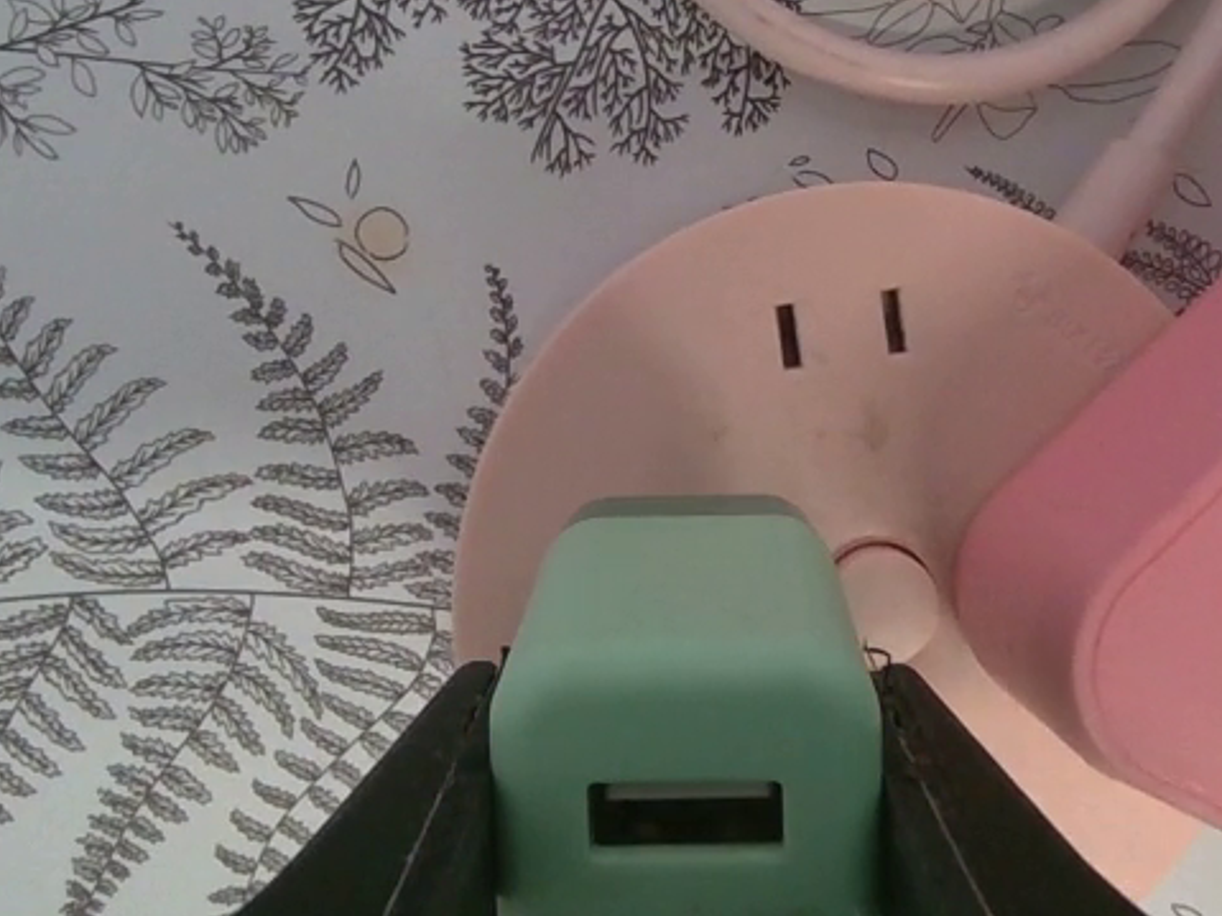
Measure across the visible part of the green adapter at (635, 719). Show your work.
Real size ≈ 2.7 cm
Edge pixels: (491, 719), (881, 719)
Apparent size = 881 − 491 = 390 px
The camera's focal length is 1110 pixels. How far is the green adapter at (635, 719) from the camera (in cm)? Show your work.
Depth = focal length × real size / apparent size = 1110 × 2.7 / 390 = 7.7 cm
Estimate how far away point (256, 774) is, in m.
0.153
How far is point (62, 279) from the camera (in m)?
0.150
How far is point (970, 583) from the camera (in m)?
0.124
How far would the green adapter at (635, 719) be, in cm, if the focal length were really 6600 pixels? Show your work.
Depth = focal length × real size / apparent size = 6600 × 2.7 / 390 = 45.7 cm
